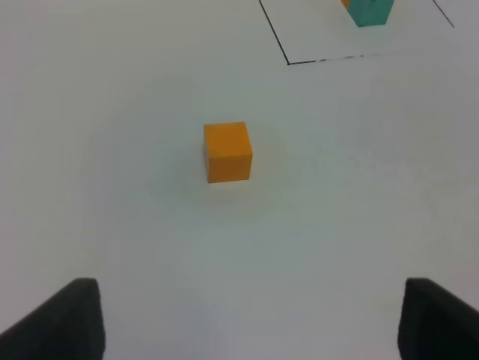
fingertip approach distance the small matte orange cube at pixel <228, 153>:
25.2 cm
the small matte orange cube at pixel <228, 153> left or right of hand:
left
